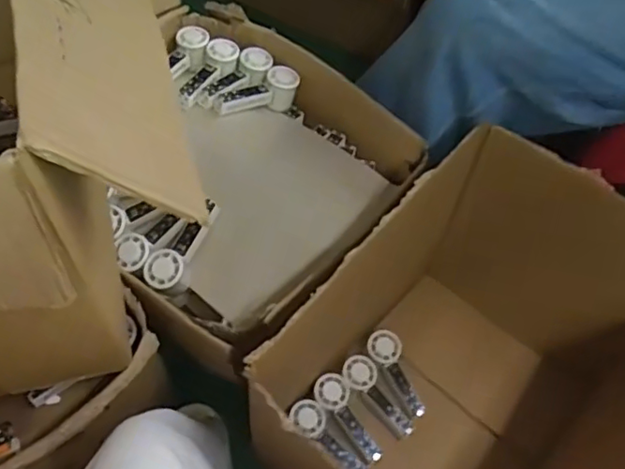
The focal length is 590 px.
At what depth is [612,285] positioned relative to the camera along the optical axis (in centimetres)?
87.8

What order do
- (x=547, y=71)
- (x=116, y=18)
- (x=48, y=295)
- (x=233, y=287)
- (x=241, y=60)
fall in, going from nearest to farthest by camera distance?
1. (x=48, y=295)
2. (x=116, y=18)
3. (x=547, y=71)
4. (x=233, y=287)
5. (x=241, y=60)

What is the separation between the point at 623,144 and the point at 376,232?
16.30 inches

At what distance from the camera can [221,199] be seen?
1000mm

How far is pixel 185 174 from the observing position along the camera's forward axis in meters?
0.47

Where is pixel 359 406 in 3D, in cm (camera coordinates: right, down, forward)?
(7.8, 28.9, 100.6)

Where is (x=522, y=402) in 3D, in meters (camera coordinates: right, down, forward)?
(0.355, 0.285, 1.035)

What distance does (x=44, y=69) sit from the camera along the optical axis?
0.39m

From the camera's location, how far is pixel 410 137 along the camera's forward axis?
3.044 ft

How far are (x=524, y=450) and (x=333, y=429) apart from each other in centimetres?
32.0

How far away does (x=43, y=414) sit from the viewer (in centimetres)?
73.7

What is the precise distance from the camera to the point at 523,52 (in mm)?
844

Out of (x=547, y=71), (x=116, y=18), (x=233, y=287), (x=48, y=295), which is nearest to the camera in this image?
(x=48, y=295)

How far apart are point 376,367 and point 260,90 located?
0.52m

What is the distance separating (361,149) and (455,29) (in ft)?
0.83

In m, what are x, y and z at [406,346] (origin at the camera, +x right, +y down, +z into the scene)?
(0.169, 0.203, 1.093)

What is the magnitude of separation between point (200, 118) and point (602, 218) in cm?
62.9

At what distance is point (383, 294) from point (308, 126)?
32.7 cm

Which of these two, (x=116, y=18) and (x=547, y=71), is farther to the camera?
(x=547, y=71)

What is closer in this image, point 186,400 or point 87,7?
point 87,7

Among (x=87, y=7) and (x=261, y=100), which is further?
(x=261, y=100)

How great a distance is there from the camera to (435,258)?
44.95 inches

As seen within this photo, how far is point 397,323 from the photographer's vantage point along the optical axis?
1110mm
